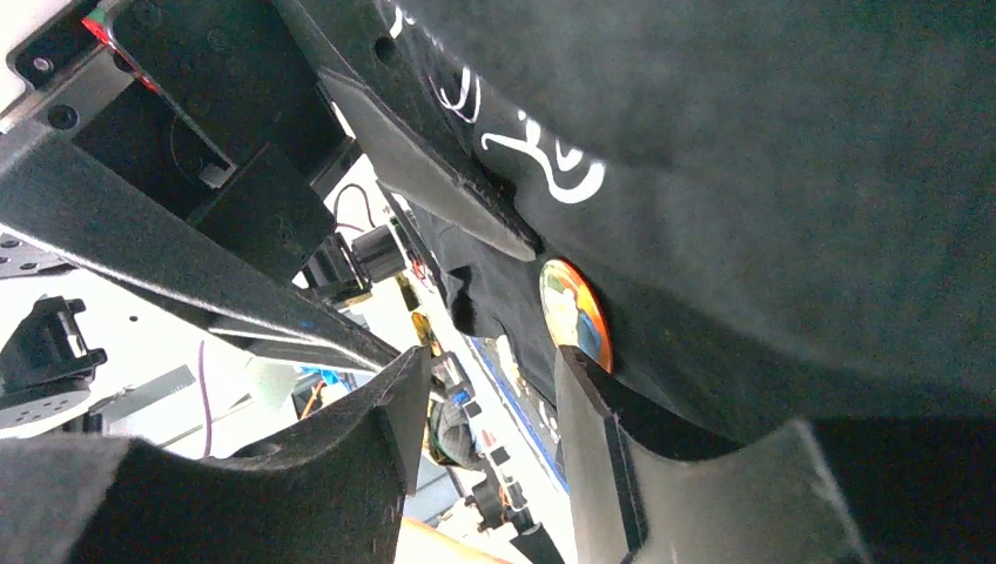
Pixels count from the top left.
Where is the disc at (572, 311) left-right relative to the gripper fingers, and how far? Answer in a sentence.
Answer: The arm's lateral step to align the jaws with the disc at (572, 311) is 25 millimeters to the right.
How far to go forward till I'm level with the disc at (572, 311)? Answer in a sentence.
Answer: Along the tool axis, the disc at (572, 311) sits beyond the tool tip by 16 millimeters.
